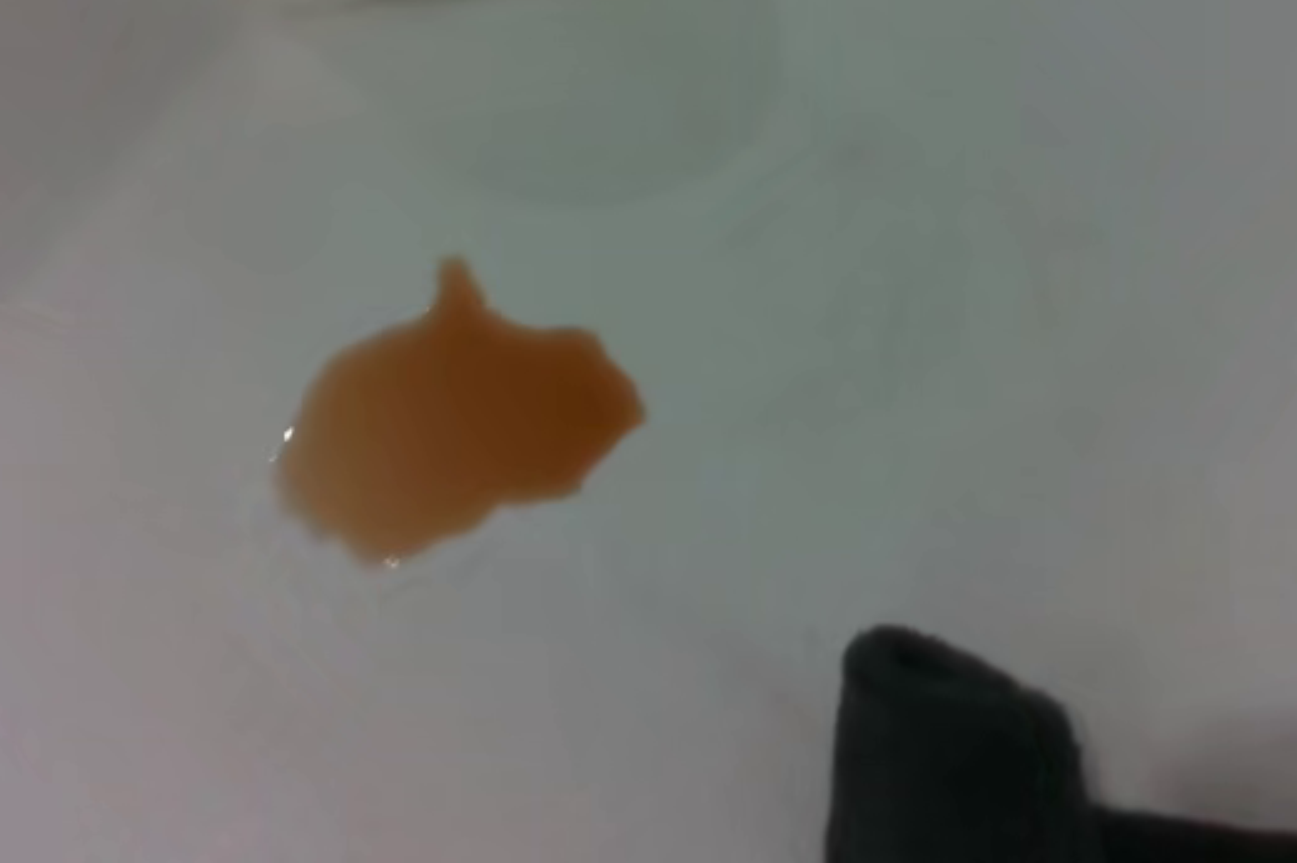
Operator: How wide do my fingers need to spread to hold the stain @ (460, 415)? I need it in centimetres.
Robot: 5.3
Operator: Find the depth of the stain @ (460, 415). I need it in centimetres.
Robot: 26.8
